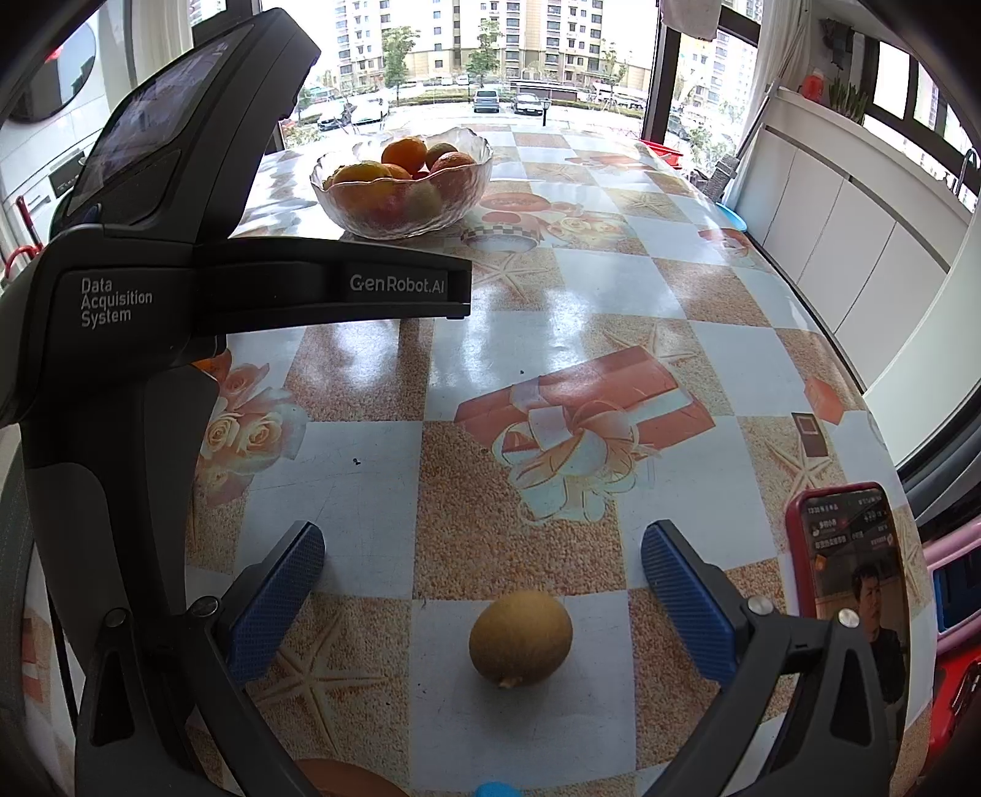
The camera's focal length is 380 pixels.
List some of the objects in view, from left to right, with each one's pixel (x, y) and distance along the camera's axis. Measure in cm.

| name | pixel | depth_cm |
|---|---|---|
| parked car | [336, 114] | 211.3 |
| orange fruit | [366, 171] | 17.8 |
| parked car | [373, 110] | 220.9 |
| clear glass bowl | [384, 208] | 18.5 |
| orange fruit | [409, 153] | 22.7 |
| orange fruit | [455, 159] | 19.8 |
| parked car | [485, 100] | 224.7 |
| brown round fruit | [523, 637] | 7.7 |
| parked car | [524, 103] | 224.3 |

